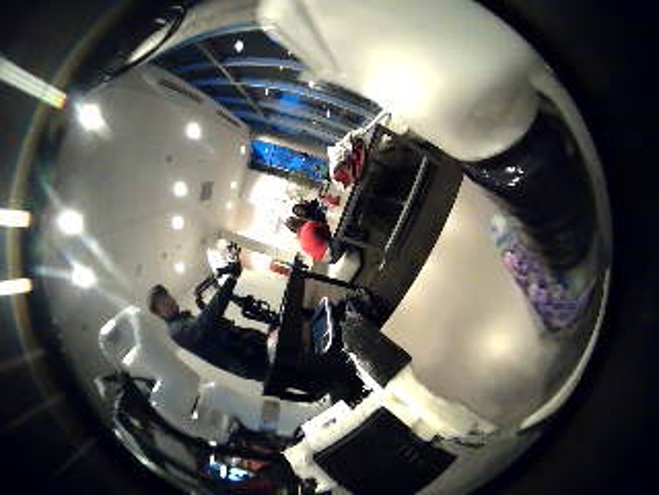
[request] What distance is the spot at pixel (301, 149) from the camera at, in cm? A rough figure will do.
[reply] Approx. 504 cm
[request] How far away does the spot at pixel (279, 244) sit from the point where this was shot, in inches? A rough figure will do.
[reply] Approx. 242 in
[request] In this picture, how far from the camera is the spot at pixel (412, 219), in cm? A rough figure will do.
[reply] Approx. 129 cm
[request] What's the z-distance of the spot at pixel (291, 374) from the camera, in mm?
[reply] Approx. 472 mm
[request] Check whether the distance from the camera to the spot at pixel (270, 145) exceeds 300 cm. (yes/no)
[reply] Yes
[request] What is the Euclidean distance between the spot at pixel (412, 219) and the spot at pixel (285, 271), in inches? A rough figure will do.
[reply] Approx. 224 in
